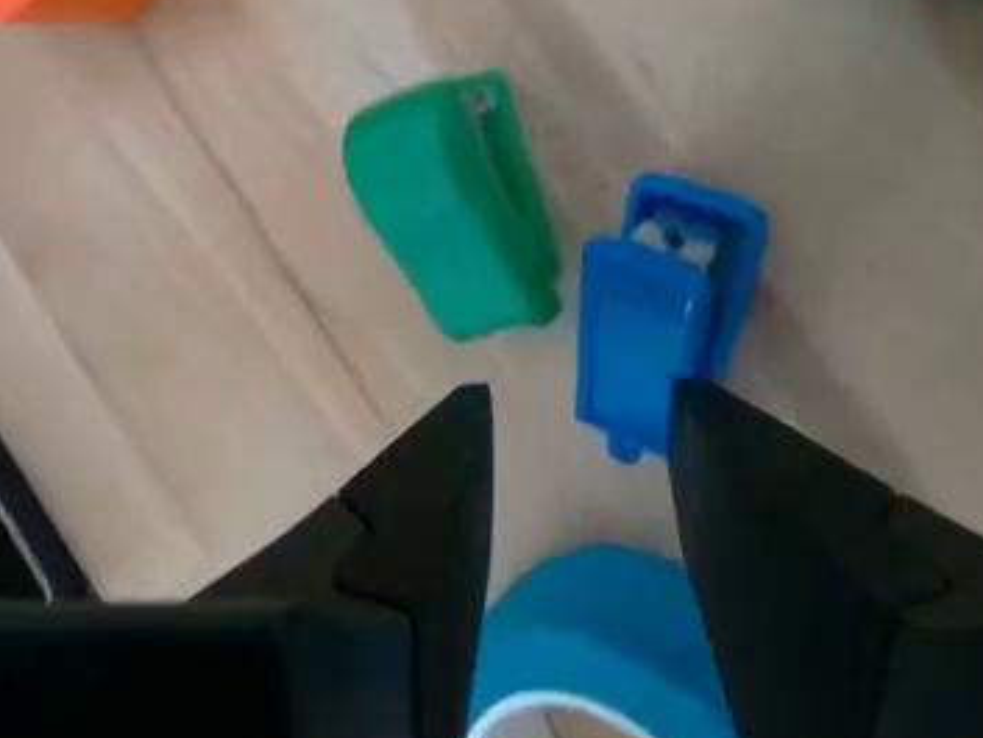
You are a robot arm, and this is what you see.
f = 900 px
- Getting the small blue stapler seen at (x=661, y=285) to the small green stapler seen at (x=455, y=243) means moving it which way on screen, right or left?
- Left
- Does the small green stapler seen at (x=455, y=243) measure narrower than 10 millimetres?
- No
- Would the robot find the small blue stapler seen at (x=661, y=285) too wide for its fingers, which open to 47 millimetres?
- No
